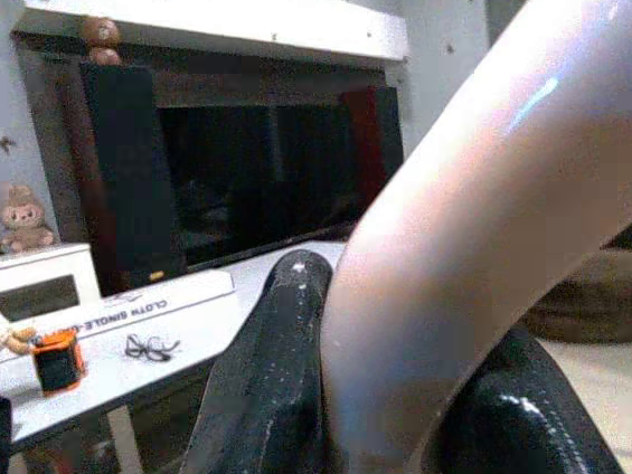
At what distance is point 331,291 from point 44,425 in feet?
2.655

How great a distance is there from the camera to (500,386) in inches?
2.27

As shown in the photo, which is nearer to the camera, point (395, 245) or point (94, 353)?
point (395, 245)

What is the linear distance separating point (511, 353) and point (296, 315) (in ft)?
0.101

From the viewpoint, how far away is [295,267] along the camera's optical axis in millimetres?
83

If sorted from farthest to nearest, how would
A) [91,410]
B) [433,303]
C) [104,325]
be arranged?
[104,325], [91,410], [433,303]

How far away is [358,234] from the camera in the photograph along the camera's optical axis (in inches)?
2.57

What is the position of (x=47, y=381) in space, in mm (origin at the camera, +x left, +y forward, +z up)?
(450, 778, -243)

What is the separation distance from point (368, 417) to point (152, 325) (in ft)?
3.571

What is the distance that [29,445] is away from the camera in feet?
2.249

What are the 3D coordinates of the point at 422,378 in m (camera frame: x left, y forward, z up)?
(-0.014, 0.059, -0.018)

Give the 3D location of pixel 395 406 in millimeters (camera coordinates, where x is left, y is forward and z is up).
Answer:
(-11, 60, -23)

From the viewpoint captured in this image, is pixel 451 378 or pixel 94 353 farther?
pixel 94 353

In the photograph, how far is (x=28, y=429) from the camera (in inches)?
27.37

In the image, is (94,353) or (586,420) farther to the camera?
(94,353)

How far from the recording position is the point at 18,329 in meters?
0.809

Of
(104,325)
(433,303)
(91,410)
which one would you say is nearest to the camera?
(433,303)

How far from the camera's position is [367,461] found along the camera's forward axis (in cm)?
6.4

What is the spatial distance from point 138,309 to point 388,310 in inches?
45.44

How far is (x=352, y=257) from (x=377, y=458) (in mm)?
29

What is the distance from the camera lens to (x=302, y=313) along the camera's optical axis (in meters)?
0.069

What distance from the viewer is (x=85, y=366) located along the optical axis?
88.8cm
